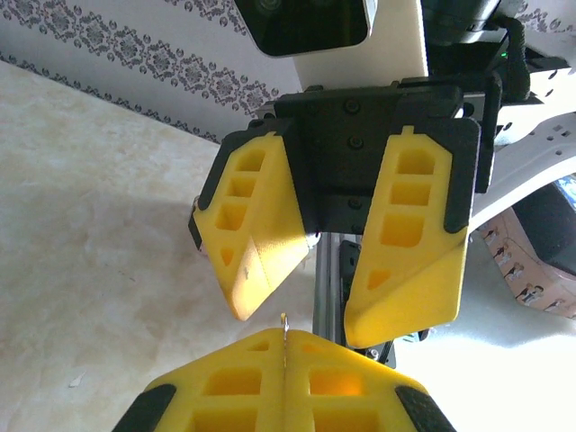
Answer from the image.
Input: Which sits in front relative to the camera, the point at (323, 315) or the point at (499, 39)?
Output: the point at (499, 39)
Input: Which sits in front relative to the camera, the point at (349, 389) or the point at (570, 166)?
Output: the point at (349, 389)
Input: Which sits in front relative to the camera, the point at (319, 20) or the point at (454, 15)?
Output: the point at (319, 20)
